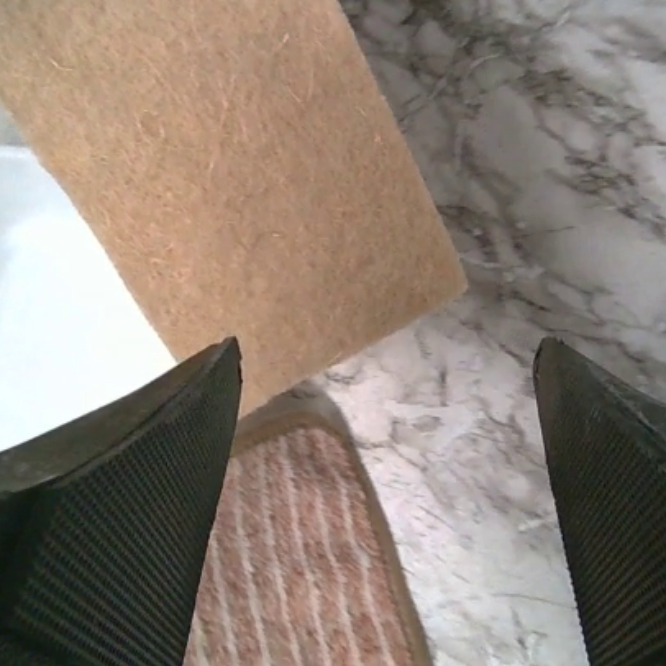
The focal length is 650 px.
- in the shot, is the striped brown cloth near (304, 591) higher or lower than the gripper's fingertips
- lower
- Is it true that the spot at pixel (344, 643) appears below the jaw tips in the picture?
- yes
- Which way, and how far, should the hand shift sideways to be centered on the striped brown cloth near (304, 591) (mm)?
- 34 millimeters to the left
